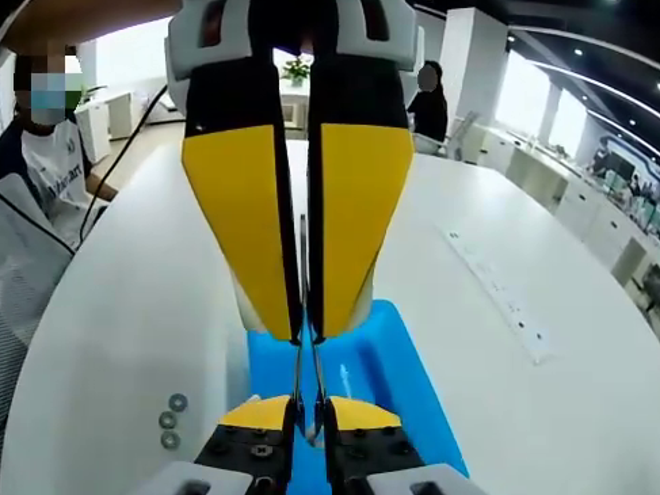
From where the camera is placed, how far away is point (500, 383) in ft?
0.771

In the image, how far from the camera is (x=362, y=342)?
9.86 inches

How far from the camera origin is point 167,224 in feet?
1.214

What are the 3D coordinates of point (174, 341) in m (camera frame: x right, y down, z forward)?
(-0.142, 0.084, 0.224)

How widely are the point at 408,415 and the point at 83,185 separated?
1.034 metres

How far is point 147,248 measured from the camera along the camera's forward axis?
32.0cm

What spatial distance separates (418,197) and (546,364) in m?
0.402

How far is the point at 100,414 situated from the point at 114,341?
0.078 metres

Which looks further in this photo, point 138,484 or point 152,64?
point 152,64

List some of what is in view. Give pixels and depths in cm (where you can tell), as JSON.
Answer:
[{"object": "person", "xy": [45, 143]}, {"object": "container", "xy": [405, 365], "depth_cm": 20.1}, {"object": "power strip", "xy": [493, 293], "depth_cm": 35.1}]

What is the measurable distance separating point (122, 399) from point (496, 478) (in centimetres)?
32.3

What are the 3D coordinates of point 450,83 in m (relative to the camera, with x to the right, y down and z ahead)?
(1.731, -2.354, 3.347)

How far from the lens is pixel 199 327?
0.243 m

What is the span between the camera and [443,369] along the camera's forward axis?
245 millimetres

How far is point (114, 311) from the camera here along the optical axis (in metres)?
0.232

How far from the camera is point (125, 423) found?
148 mm

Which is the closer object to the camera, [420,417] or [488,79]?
[420,417]

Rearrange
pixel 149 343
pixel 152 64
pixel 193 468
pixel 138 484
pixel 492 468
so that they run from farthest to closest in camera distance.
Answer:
pixel 152 64, pixel 149 343, pixel 492 468, pixel 138 484, pixel 193 468
